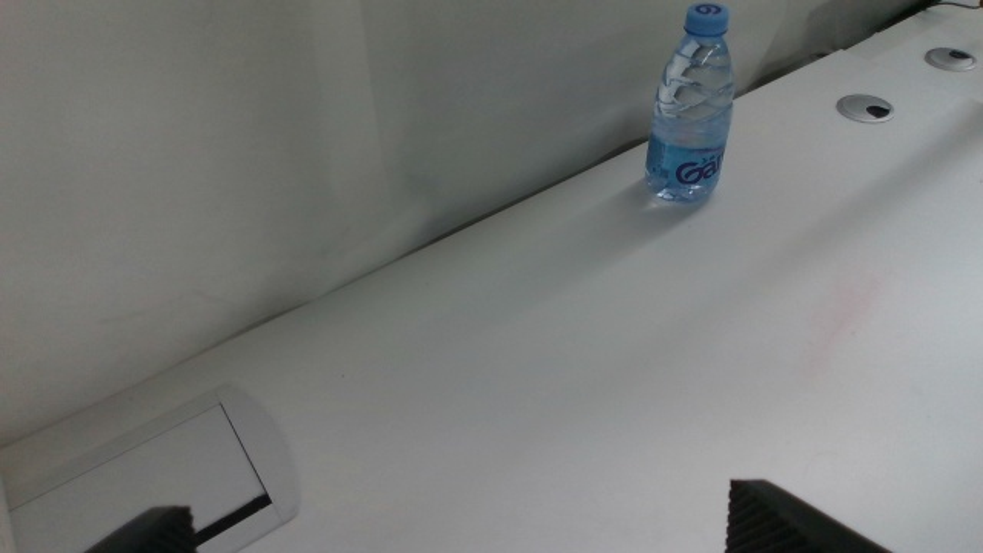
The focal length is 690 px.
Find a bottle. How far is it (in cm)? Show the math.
Location: (695, 99)
Edge pixels: (657, 98), (731, 109)
Apparent size = √((731 - 657)² + (109 - 98)²) = 75 px
Physical size ≈ 6.1 cm
Distance = focal length · physical size / apparent size = 690 · 6.1 / 75 = 56.1 cm
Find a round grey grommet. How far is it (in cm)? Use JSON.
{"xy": [865, 108], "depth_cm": 71.2}
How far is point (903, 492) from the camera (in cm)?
41.0
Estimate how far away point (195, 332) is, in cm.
52.0
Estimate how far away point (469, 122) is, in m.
0.560
